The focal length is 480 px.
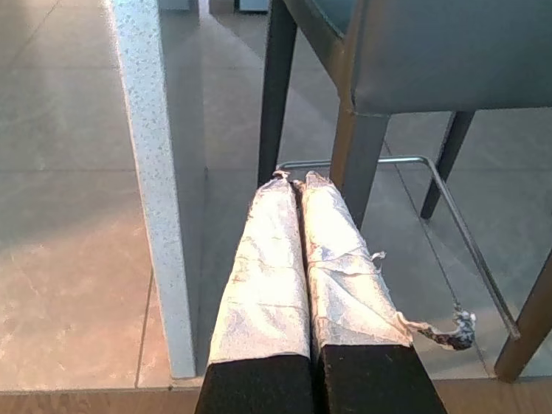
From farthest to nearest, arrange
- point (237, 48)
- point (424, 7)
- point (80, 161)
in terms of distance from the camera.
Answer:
point (237, 48), point (80, 161), point (424, 7)

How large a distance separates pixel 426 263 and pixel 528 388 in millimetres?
298

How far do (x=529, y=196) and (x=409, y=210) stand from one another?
1.074 feet

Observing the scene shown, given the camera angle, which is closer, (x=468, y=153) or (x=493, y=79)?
(x=493, y=79)

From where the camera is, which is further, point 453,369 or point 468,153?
point 468,153

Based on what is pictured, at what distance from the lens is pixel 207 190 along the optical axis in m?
1.146

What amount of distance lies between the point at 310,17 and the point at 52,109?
3.544 feet

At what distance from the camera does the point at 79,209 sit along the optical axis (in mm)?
1064

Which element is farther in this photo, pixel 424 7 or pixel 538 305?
pixel 538 305

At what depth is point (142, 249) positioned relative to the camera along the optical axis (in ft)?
3.263

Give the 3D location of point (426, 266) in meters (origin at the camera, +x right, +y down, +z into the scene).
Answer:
(0.313, 0.124, 1.013)

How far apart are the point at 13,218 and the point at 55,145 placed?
28.9 centimetres

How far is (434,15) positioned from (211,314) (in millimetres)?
671

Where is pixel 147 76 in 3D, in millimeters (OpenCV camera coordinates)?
(-115, -116, 423)

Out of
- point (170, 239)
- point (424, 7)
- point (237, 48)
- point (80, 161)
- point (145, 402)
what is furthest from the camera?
point (237, 48)

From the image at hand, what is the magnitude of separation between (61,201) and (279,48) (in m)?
0.629

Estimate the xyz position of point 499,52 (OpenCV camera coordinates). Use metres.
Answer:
(0.187, -0.129, 0.412)

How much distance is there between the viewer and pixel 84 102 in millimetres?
1418

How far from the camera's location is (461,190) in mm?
1221

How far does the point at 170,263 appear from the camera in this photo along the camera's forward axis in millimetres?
588

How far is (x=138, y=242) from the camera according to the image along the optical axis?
39.67 inches

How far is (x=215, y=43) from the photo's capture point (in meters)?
1.798

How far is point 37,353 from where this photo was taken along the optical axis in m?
0.786
